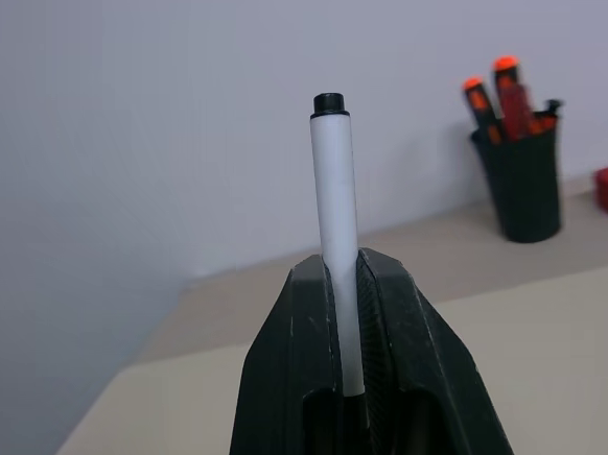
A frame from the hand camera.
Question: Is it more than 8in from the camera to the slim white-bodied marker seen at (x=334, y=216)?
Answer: No.

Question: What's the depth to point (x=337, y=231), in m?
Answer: 0.098

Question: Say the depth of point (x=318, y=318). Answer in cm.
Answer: 7.1

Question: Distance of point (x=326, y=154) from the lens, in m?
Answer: 0.096

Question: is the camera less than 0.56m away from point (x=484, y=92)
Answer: Yes.

